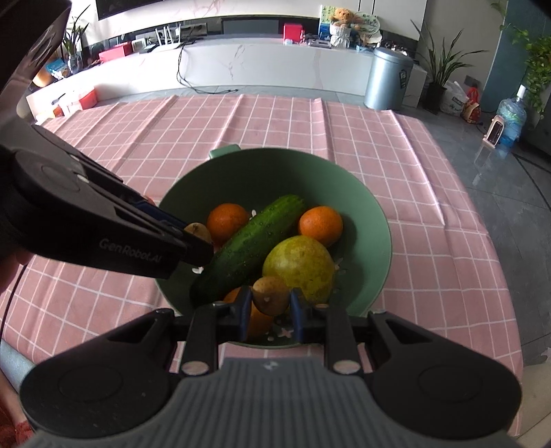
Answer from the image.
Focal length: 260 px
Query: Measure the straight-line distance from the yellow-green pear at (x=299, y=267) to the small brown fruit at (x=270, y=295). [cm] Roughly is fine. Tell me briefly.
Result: Around 7 centimeters.
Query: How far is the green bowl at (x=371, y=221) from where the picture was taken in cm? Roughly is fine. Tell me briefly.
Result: That's 22 centimeters.
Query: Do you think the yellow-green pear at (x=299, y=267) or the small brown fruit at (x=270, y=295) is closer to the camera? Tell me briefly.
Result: The small brown fruit is nearer the lens.
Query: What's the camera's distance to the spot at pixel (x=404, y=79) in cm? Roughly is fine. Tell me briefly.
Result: It's 117 centimeters away.
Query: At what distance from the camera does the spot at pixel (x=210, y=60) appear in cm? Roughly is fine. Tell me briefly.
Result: I'd say 139 centimeters.
